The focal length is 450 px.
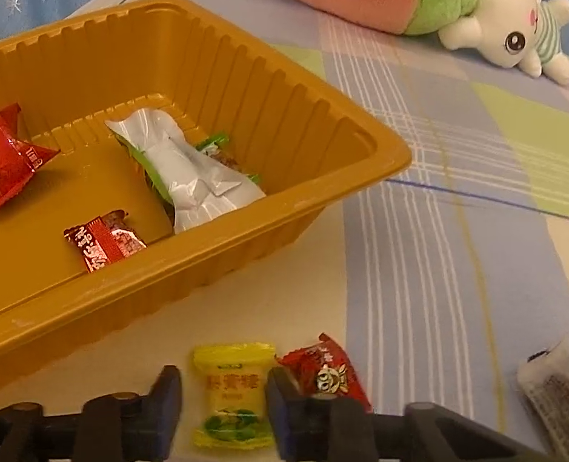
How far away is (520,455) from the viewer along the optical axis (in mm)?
69

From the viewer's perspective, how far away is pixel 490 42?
41.7 cm

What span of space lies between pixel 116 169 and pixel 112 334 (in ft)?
0.353

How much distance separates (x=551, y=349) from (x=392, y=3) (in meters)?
0.348

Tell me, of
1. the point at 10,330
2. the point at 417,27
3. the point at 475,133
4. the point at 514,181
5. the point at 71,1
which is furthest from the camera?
the point at 71,1

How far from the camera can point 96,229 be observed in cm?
19.2

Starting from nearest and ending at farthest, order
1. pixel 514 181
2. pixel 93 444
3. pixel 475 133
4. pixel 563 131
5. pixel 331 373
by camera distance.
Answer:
1. pixel 93 444
2. pixel 331 373
3. pixel 514 181
4. pixel 475 133
5. pixel 563 131

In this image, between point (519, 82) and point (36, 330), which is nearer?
point (36, 330)

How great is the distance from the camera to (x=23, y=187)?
0.226m

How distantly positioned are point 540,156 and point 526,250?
0.124 metres

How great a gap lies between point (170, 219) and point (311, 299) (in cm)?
7.7

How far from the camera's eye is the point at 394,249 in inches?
9.19

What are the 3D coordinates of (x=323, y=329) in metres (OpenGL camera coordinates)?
(0.018, -0.043, -0.194)

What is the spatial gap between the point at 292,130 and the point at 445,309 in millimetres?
116

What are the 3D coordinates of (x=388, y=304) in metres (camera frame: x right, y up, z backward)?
(0.049, -0.034, -0.208)

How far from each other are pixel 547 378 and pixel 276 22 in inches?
15.80

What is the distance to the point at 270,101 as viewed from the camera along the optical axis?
230 mm

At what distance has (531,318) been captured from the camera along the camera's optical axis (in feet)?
0.705

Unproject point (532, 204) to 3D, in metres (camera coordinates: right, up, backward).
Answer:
(0.174, 0.021, -0.282)

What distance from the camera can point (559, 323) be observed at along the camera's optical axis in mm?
215

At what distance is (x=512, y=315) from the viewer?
0.214 m

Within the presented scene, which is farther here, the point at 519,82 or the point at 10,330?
the point at 519,82

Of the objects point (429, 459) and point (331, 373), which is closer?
point (429, 459)
